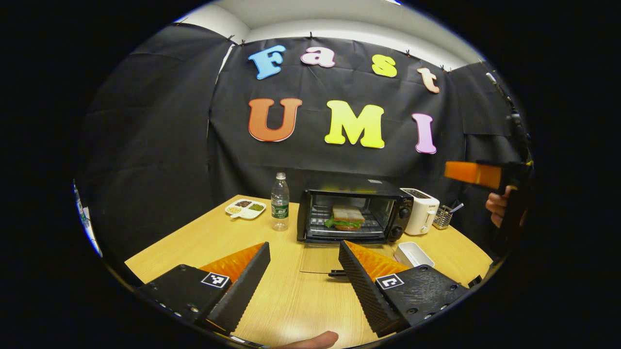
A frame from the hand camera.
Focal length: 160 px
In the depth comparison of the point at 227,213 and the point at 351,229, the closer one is the point at 351,229.
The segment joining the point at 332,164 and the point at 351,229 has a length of 496 millimeters.
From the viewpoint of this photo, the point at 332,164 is 870 millimeters away.
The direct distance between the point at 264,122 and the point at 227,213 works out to 595 millimeters.
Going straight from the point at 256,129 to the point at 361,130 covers 615 millimeters.
